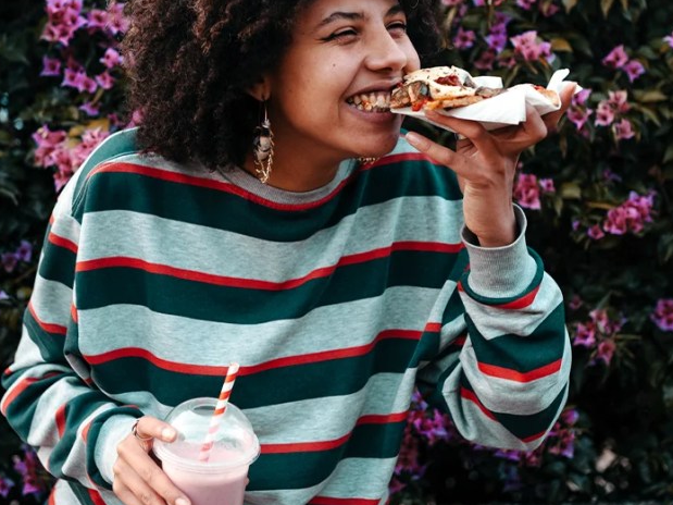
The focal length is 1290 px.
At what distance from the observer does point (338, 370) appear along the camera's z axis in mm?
2066

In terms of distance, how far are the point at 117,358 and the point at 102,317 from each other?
0.08 metres

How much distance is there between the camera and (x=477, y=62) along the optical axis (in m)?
3.03

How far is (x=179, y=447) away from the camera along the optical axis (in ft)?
5.65

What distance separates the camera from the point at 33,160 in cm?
295

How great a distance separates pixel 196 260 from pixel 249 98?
273 mm

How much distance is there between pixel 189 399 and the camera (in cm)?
188

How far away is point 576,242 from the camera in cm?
309

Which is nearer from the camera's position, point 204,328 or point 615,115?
point 204,328

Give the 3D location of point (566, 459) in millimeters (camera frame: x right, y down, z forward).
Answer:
(567, 511, 3229)

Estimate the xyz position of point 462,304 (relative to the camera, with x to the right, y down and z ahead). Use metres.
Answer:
(0.20, 0.08, 2.04)

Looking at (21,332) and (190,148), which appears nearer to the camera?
(190,148)

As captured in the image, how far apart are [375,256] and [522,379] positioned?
33 cm

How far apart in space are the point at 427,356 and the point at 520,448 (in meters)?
0.21

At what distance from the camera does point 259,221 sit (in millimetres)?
2035

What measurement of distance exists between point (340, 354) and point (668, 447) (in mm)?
1432

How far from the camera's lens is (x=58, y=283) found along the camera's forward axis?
83.4 inches

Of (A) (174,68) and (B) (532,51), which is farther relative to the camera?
(B) (532,51)

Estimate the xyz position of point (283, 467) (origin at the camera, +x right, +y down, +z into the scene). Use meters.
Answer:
(-0.08, 0.34, 2.04)

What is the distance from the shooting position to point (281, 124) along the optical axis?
2028 millimetres

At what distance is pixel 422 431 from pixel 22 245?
102 centimetres
